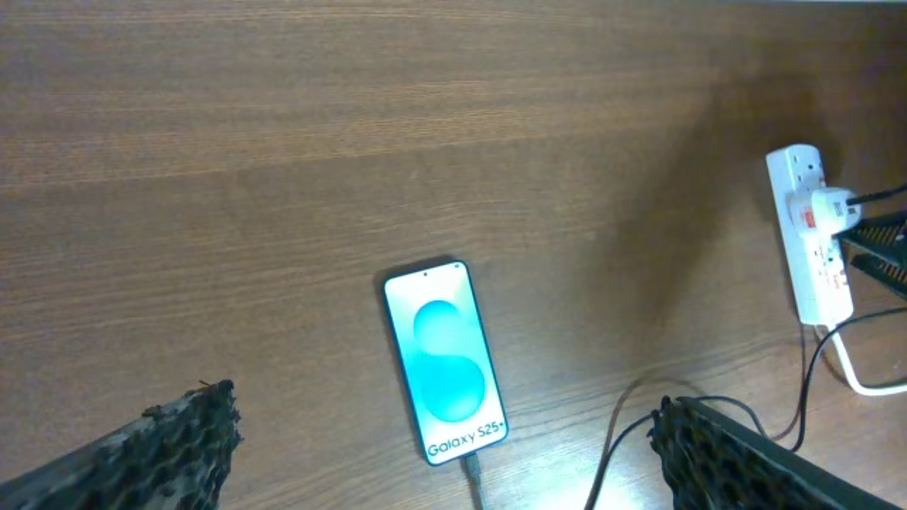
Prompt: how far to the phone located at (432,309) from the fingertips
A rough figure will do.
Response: 11 inches

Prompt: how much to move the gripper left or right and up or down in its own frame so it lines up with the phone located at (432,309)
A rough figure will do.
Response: left: 1 inch; down: 5 inches

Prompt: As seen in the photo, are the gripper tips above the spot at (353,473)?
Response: yes

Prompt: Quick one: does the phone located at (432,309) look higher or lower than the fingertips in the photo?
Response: higher

